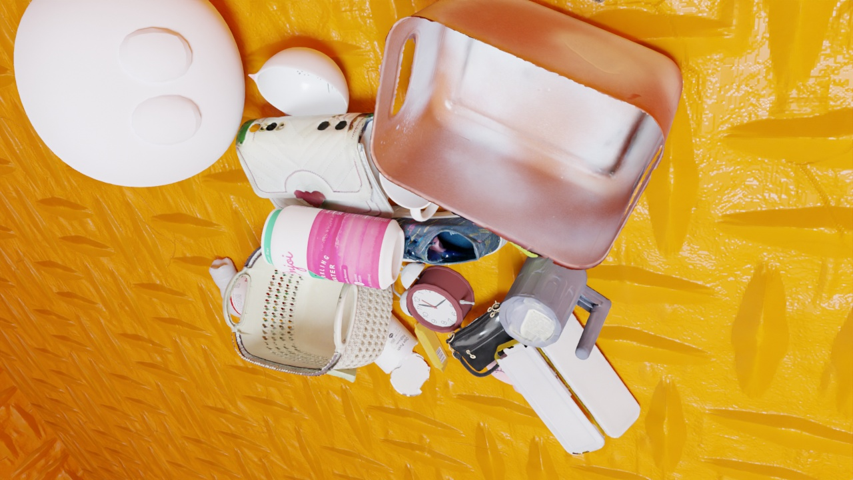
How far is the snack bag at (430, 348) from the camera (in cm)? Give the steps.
Edge pixels: (418, 322), (443, 370)
True size ≈ 8.6 cm
Size in the image = √((443 - 418)² + (370 - 322)²) = 54 px
Focal length ≈ 610 px
Depth = focal length × true size / size in the image = 610 × 8.6 / 54 = 97.1 cm
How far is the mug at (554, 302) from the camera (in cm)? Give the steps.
Edge pixels: (508, 292), (603, 323)
True size ≈ 12.5 cm
Size in the image = √((603 - 508)² + (323 - 292)²) = 100 px
Depth = focal length × true size / size in the image = 610 × 12.5 / 100 = 76.2 cm
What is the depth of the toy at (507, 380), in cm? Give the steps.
Edge pixels: (499, 380), (538, 352)
True size ≈ 7.1 cm
Size in the image = √((538 - 499)² + (380 - 352)²) = 48 px
Depth = focal length × true size / size in the image = 610 × 7.1 / 48 = 90.2 cm
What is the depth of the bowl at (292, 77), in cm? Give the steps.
Edge pixels: (249, 76), (344, 76)
True size ≈ 11.9 cm
Size in the image = 344 - 249 = 95 px
Depth = focal length × true size / size in the image = 610 × 11.9 / 95 = 76.4 cm
